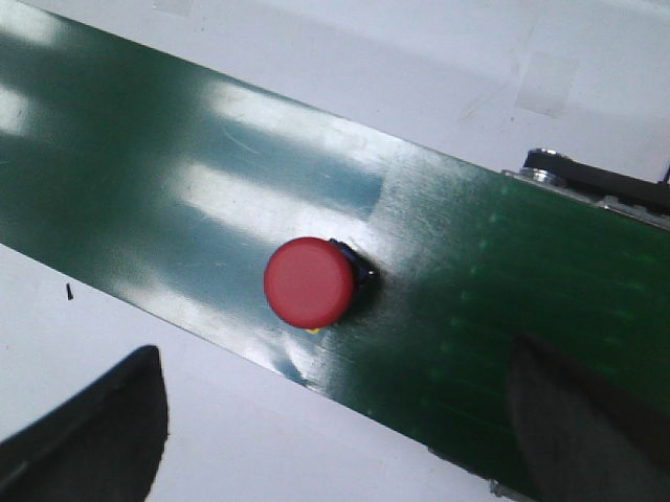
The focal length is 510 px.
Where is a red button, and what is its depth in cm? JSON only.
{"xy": [308, 281], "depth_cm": 17.9}
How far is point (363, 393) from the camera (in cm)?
27.8
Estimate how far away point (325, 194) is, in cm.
28.9
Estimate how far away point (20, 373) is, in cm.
39.5
